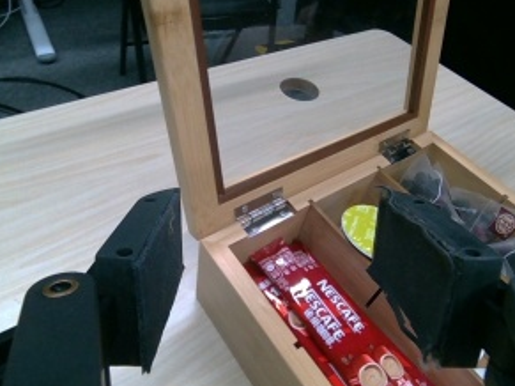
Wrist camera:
A horizontal line sweeps down the photo from the top edge. Which of the hinge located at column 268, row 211 or the lid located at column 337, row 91 does it touch first?
=> the lid
If the lid slid sideways at a constant speed, which way, left or right, would get it out of the photo sooner?
=> right
Moving sideways at a steady speed, the lid would exit the picture quickest by heading which way, left or right?
=> right
